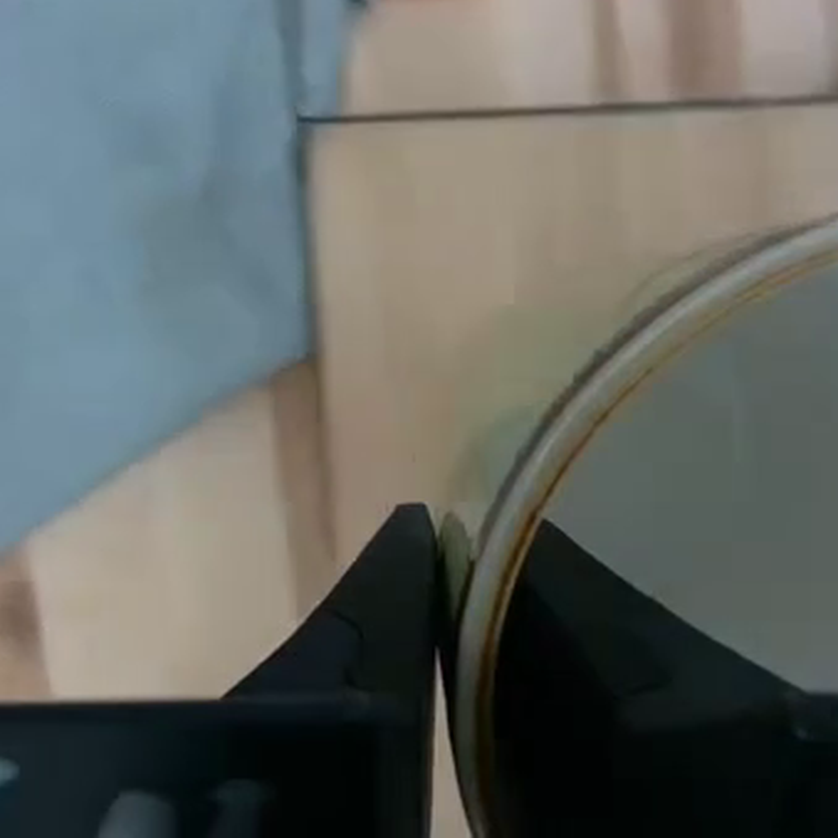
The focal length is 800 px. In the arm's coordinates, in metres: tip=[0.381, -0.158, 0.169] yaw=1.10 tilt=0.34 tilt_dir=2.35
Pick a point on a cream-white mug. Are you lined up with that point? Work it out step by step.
Cream-white mug: at (821, 517)
Spot straight below the gripper: (371, 453)
Gap right in the image ≈ 0.055 m
Gap up in the image ≈ 0.001 m
Image right, in the arm's axes = (cos(yaw), sin(yaw)) = (cos(1.10), sin(1.10)) = (0.454, 0.891)
Image up, in the arm's axes = (-sin(yaw), cos(yaw)) = (-0.891, 0.454)
Move = gap right × image right + gap up × image up = 0.055 × (0.454, 0.891) + 0.001 × (-0.891, 0.454) = (0.024, 0.049) m
New position = tip + move = (0.381, -0.158) + (0.024, 0.049) = (0.405, -0.109) m
Length of the move = √(0.024² + 0.049²) = 0.055 m
Lined up (within 0.02 m)? 0.055 ≥ 0.02, so no
